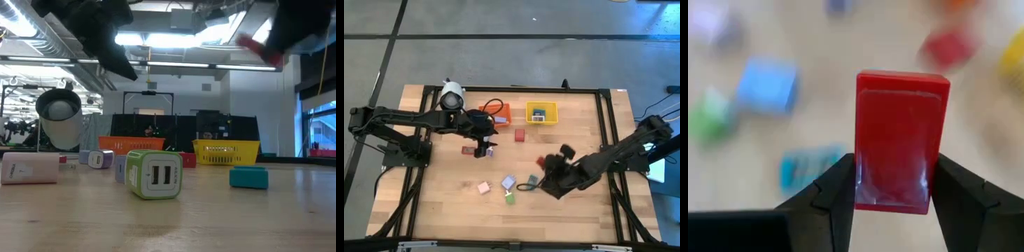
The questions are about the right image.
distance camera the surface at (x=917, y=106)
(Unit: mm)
83 mm
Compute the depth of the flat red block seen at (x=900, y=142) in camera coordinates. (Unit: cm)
8.7 cm
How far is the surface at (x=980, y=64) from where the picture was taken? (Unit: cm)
30.1 cm
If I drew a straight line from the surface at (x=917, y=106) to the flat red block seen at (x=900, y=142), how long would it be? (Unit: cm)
1.6 cm
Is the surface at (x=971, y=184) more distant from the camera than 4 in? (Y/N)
N
